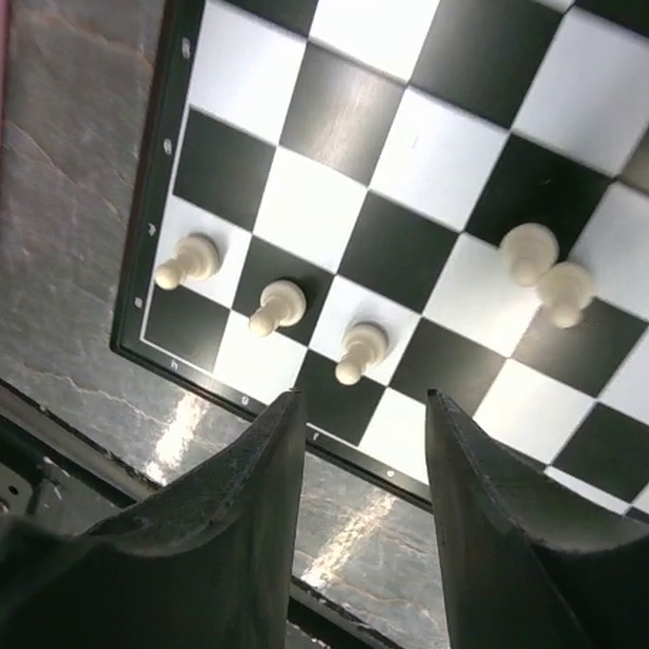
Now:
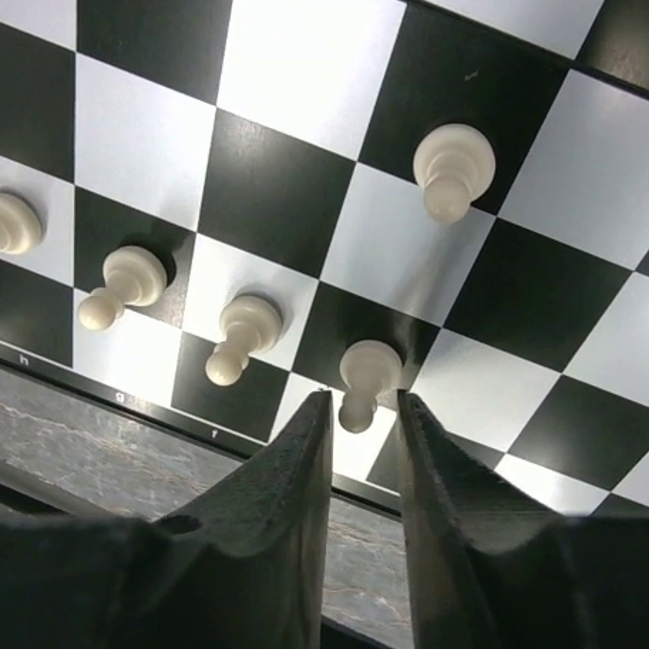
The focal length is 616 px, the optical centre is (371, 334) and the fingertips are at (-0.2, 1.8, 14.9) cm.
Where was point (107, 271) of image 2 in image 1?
[265, 297]
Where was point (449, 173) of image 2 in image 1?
[528, 255]
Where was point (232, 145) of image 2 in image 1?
[374, 216]
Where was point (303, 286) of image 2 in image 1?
[408, 320]
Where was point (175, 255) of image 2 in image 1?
[316, 290]
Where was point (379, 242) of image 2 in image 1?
[469, 292]
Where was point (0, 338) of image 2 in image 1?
[160, 345]
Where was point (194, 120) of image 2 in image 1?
[350, 197]
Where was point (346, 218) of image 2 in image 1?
[447, 272]
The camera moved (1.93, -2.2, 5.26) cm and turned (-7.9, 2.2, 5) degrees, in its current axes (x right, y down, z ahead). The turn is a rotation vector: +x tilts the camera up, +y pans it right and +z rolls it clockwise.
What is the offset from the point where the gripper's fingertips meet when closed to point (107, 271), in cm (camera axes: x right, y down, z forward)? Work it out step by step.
Match in image 1: (265, 297)
Lens distortion: small
Without the rotation = (265, 297) rotated by (7.9, -2.2, -5) degrees = (232, 221)
Shift in x = 232 - 107 = 125 px
Pixels from centre = 232 - 371 = -139 px
Depth = (focal length * move right - pixels from centre * move ahead) / shift = (616 * 1.93 - (-139) * 5.26) / 125 = (1188.88 - (-731.14)) / 125 = 1920.02 / 125 = 15.4 cm
Right of the camera = (x - centre x) * depth / focal length = (107 - 371) * 15.4 / 616 = -6.6 cm
Down from the camera = (y - centre y) * depth / focal length = (271 - 334) * 15.4 / 616 = -1.6 cm
From the fingertips = (right, down, depth) - fingertips = (-6.6, -1.6, 15.4) - (-0.2, 1.8, 14.9) = (-6.4, -3.4, 0.5) cm
Between the fingers? no
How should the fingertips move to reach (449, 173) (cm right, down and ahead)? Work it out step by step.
Match in image 1: (528, 255)
Lens distortion: small
Without the rotation = (528, 255) rotated by (7.9, -2.2, -5) degrees = (496, 155)
Shift in x = 496 - 449 = 47 px
Pixels from centre = 496 - 371 = 125 px
Depth = (focal length * move right - pixels from centre * move ahead) / shift = (616 * 1.93 - 125 * 5.26) / 47 = (1188.88 - 657.5) / 47 = 531.38 / 47 = 11.3 cm
Right of the camera = (x - centre x) * depth / focal length = (449 - 371) * 11.3 / 616 = 1.4 cm
Down from the camera = (y - centre y) * depth / focal length = (173 - 334) * 11.3 / 616 = -3.0 cm
From the fingertips = (right, down, depth) - fingertips = (1.4, -3.0, 11.3) - (-0.2, 1.8, 14.9) = (1.6, -4.8, -3.6) cm
Between the fingers? no
